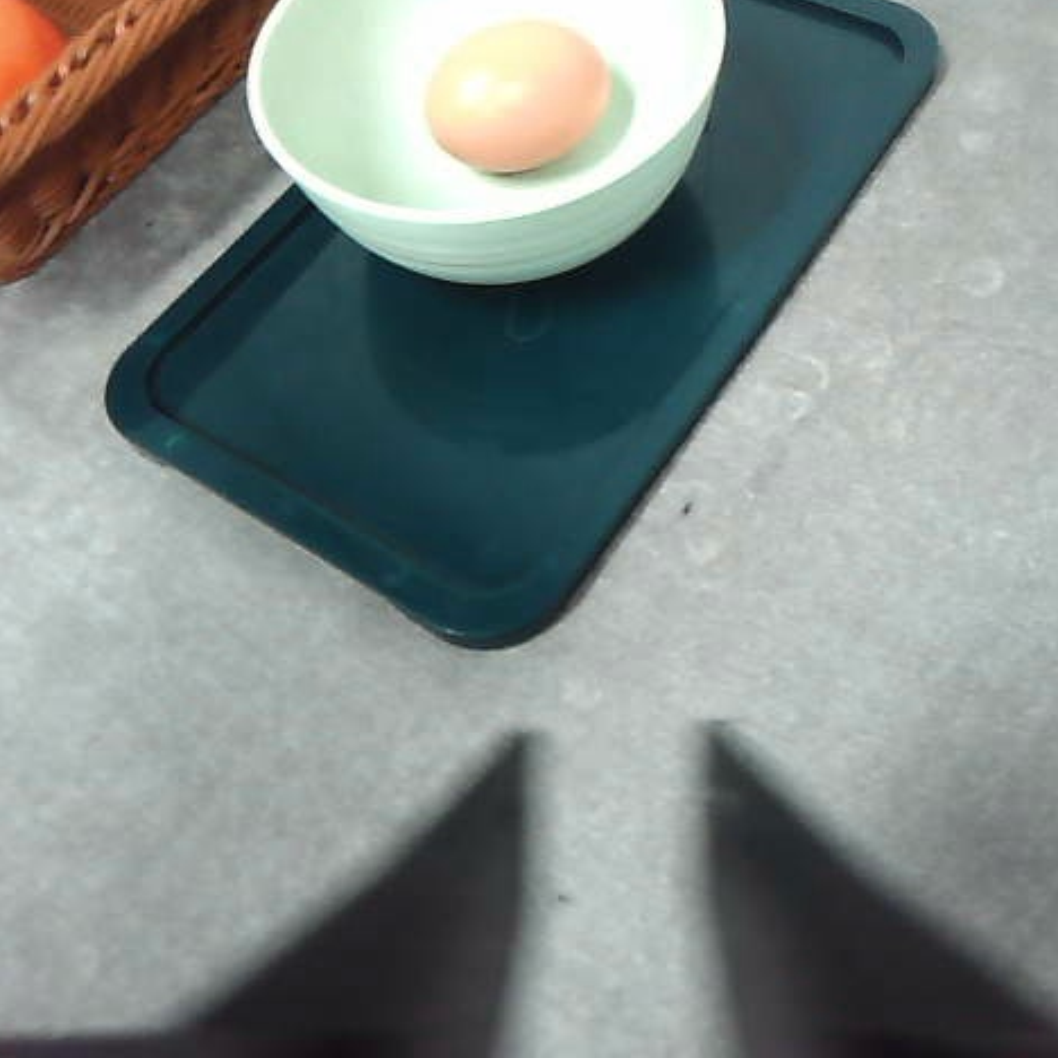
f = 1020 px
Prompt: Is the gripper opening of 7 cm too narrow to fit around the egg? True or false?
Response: False

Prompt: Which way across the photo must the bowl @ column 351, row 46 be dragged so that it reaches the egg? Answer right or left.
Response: right

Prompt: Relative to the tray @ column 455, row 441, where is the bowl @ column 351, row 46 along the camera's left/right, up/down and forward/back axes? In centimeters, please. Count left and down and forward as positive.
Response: (3.5, -12.3, 2.0)

